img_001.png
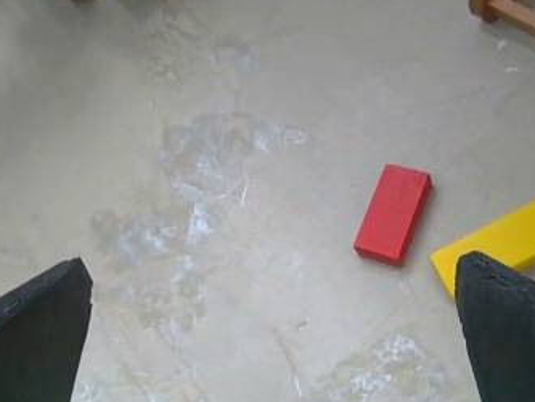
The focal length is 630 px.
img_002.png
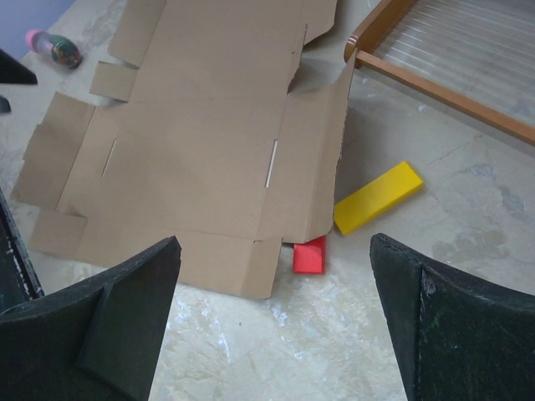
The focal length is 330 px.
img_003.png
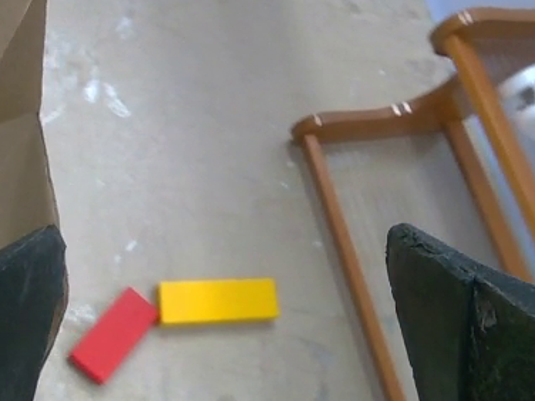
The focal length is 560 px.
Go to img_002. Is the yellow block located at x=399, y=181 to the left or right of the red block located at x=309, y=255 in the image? right
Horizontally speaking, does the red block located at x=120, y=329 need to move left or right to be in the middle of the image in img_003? right
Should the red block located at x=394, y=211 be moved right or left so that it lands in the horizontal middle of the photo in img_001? left
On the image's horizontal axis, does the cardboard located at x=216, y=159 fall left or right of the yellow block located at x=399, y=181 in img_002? left
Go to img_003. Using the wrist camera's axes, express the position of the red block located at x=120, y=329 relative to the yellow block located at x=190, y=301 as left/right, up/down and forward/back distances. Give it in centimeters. 4.4 to the left; 1.3 down; 2.2 back
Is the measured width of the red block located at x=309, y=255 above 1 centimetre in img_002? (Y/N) Y.
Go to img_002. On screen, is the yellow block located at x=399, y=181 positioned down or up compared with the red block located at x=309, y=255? up
